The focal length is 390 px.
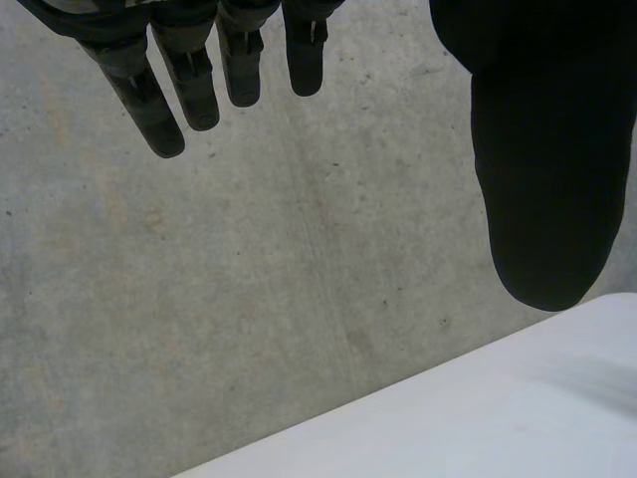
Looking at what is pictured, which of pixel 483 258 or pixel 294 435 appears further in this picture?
pixel 483 258

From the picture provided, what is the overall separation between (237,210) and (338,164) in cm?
20.3

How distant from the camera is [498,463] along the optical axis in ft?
1.52

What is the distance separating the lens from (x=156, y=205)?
63.2cm

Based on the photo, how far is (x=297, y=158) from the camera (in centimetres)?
69.8

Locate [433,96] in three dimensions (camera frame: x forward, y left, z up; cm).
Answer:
(77.6, -22.7, 29.2)

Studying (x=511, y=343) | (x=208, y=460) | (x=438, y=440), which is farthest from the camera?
(x=511, y=343)

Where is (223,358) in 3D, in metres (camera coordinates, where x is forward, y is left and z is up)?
(0.656, 0.161, -0.195)

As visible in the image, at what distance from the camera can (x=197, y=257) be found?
647mm

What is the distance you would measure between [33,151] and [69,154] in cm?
4.8

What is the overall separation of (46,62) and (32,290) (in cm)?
34.8

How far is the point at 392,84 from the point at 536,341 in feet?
1.86

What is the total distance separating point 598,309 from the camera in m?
0.82

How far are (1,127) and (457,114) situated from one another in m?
0.79

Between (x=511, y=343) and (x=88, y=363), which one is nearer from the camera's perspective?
(x=88, y=363)

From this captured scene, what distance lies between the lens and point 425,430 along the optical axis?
570 millimetres

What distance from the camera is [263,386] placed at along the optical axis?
67.2 cm

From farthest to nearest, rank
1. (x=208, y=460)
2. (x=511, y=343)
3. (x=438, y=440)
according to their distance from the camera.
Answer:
(x=511, y=343), (x=208, y=460), (x=438, y=440)

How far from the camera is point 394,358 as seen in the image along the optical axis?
74.0 cm

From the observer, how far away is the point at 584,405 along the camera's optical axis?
20.69 inches

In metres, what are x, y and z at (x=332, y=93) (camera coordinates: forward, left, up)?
(0.718, -0.025, 0.275)

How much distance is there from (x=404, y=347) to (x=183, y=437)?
0.42 metres
